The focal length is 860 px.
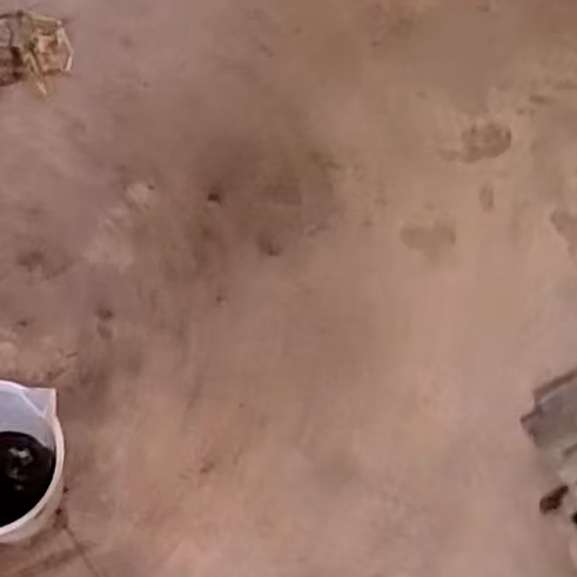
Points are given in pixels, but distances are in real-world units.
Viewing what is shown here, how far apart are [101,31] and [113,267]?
0.463m

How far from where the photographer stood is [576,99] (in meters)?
1.711

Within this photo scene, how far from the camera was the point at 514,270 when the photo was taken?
5.007 ft

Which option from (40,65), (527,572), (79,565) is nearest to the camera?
(79,565)

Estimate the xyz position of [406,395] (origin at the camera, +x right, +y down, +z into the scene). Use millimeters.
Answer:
(180, 170, 1392)

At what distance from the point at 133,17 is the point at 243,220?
1.471 feet

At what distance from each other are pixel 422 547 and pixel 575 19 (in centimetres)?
115.1

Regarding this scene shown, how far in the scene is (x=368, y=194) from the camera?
150.7 cm

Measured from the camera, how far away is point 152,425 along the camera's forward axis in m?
1.284

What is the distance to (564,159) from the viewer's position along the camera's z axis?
5.400ft

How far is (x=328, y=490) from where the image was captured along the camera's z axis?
130.1 centimetres

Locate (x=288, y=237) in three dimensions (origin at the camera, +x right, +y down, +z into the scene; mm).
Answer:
(-4, -83, 1446)

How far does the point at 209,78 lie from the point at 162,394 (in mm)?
577

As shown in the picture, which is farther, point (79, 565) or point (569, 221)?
point (569, 221)

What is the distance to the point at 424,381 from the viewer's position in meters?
1.414

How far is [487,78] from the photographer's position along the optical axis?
65.99 inches

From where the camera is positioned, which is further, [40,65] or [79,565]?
[40,65]

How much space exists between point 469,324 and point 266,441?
0.404 metres

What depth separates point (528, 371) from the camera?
145.7 centimetres

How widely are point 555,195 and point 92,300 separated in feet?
2.768

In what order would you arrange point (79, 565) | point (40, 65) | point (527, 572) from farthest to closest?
1. point (40, 65)
2. point (527, 572)
3. point (79, 565)

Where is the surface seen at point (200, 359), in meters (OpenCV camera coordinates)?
(-0.139, 0.110, 1.331)
